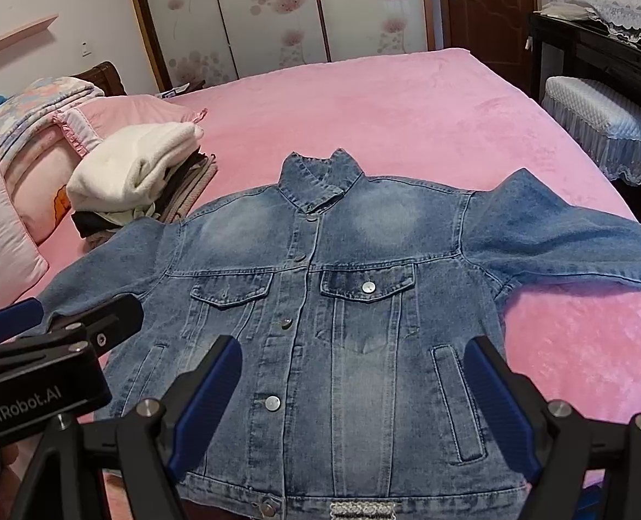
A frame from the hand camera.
Operator: distance from camera to the surface at [421, 190] in cm? Return JSON.
Robot: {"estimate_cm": 52.0}
Operator: Say the depth of the surface at [422, 484]. I need it in cm. Return JSON.
Robot: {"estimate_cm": 24.6}
Operator: Taking the surface at [123, 272] as the reference, how far behind it is the surface at [173, 83] in depth in cm? Return JSON.
Robot: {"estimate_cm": 172.2}
